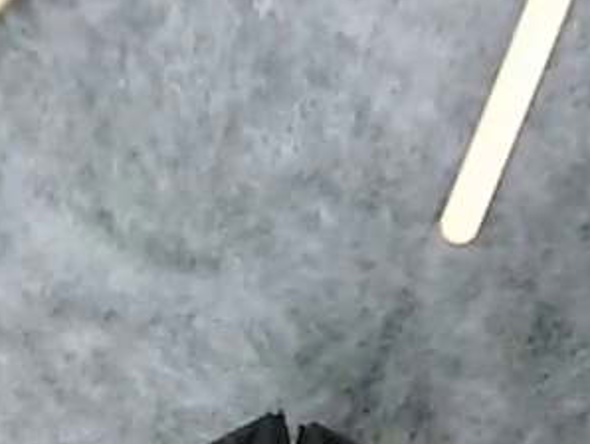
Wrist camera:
<question>How far does the surface at (x=252, y=369) lie from the point of view of this shot?</question>
<answer>Maybe 5 in.</answer>
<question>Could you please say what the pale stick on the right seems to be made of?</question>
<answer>It looks like wood.</answer>
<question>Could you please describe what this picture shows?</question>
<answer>A pale, flat stick with a rounded end lies on a mottled grey surface, with the dark tips of a gripper at the bottom edge and a small bit of something tan in the top left corner.</answer>
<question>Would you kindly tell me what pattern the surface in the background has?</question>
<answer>It has a mottled, cloudy pattern of lighter and darker grey patches.</answer>
<question>The point near (x=537, y=24) is how far from the camera?</question>
<answer>Looks like 5 in.</answer>
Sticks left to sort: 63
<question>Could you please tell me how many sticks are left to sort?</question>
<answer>63 sticks</answer>
